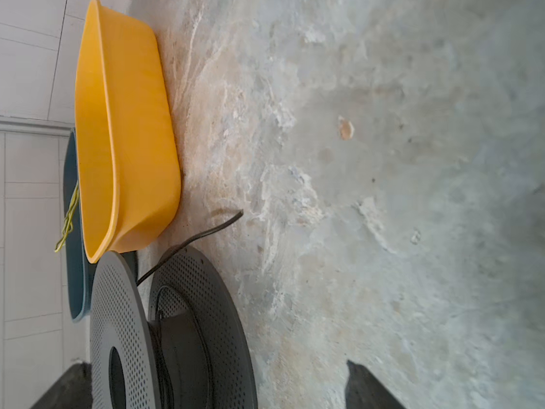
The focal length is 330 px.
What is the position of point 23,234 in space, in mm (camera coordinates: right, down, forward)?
(-612, 69, 706)

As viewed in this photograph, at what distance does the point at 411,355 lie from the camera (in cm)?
14.0

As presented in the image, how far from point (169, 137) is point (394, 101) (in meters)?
0.207

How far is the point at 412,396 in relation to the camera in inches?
5.51

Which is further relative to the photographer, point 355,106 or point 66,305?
point 66,305

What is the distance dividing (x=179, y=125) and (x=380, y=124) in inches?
7.96

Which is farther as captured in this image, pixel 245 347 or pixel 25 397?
pixel 25 397

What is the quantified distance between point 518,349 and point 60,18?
63.0 cm

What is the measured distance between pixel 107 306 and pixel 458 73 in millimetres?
269

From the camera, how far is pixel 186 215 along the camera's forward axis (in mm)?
288

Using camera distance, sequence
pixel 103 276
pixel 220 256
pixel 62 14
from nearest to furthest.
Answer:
1. pixel 220 256
2. pixel 103 276
3. pixel 62 14

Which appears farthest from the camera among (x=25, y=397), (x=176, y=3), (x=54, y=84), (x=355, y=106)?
(x=25, y=397)

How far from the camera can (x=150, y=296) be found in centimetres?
35.5

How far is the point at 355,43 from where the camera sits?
0.155m

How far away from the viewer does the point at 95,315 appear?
0.290m

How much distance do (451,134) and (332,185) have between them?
5.4 cm

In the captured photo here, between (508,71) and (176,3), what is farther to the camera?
(176,3)

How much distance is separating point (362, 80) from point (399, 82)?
0.056 ft

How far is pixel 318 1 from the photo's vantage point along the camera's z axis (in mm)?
171

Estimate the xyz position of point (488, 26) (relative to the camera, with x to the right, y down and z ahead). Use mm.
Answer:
(68, -54, 120)

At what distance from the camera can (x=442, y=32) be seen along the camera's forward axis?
0.129 metres

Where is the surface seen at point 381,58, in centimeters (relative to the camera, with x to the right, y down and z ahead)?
(4.4, -5.7, 14.6)

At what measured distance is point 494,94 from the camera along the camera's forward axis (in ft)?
0.389
